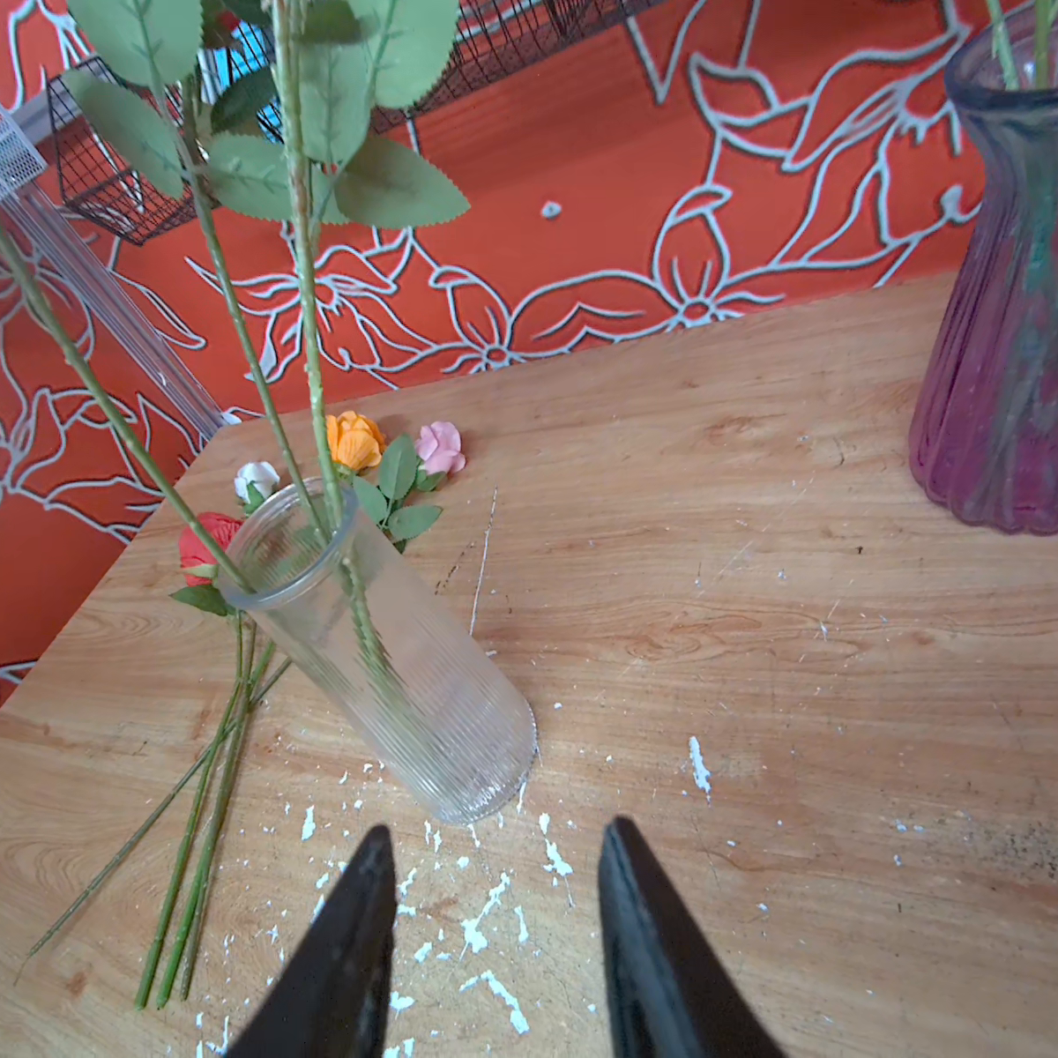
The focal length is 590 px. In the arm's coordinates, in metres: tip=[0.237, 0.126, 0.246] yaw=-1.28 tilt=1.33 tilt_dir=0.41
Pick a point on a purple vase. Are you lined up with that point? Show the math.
Purple vase: pixel (1049, 323)
Spot straight below the gripper: below the image
Offset right in the image ≈ 0.217 m
Offset up in the image ≈ 0.209 m
Image right, in the arm's axes = (cos(yaw), sin(yaw)) = (cos(-1.28), sin(-1.28)) = (0.287, -0.958)
Image up, in the arm's axes = (-sin(yaw), cos(yaw)) = (0.958, 0.287)
Move = offset right × image right + offset up × image up = 0.217 × (0.287, -0.958) + 0.209 × (0.958, 0.287) = (0.263, -0.148) m
New position = tip + move = (0.237, 0.126) + (0.263, -0.148) = (0.500, -0.022) m
Distance to move = √(0.263² + (-0.148)²) = 0.302 m
Lined up (within 0.02 m)? 0.302 ≥ 0.02, so no
